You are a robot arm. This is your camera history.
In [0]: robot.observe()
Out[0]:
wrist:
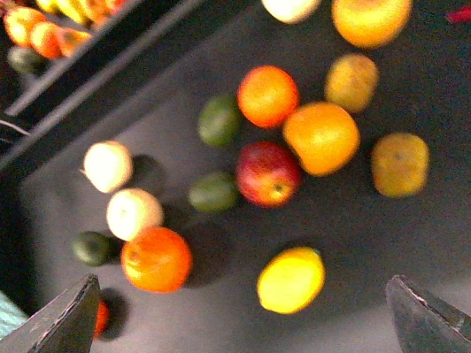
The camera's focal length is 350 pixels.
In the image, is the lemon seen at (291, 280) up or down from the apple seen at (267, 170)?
down
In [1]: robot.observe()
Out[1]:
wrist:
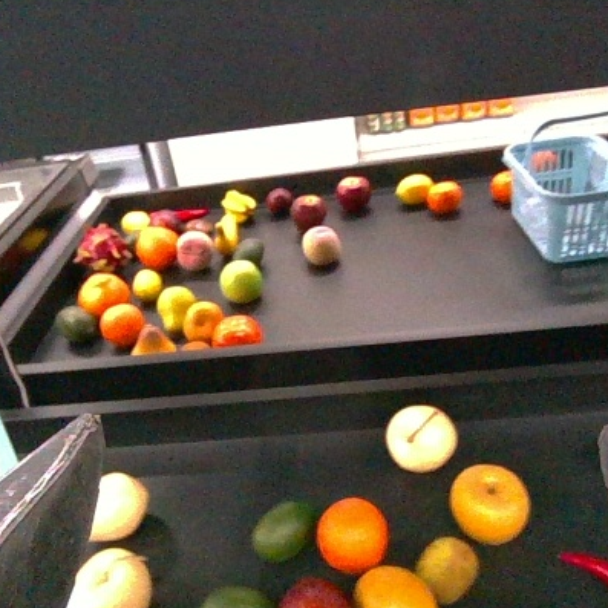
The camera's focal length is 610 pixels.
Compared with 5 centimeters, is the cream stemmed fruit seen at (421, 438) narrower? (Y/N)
N
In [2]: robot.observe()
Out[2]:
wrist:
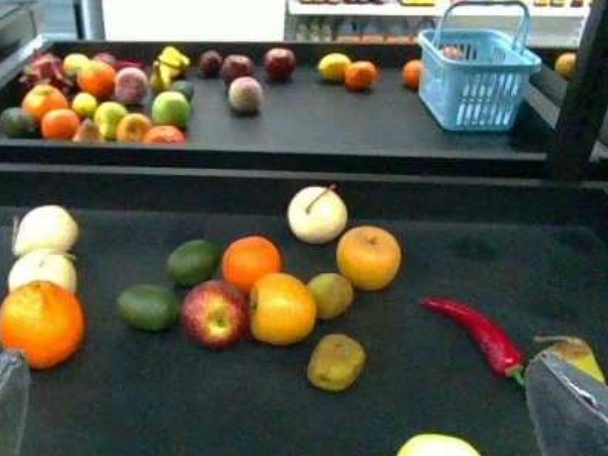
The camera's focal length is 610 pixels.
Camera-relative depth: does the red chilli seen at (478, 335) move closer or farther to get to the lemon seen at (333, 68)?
farther
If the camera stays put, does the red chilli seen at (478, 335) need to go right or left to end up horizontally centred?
left
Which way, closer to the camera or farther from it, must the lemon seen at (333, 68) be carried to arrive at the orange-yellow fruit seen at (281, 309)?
closer
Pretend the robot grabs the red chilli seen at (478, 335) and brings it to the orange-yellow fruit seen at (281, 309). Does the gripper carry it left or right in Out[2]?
left
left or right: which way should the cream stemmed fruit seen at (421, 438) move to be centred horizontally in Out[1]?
left
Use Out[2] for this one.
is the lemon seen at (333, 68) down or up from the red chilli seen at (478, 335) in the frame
up
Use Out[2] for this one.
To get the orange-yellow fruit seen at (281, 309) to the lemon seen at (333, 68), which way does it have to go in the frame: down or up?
up
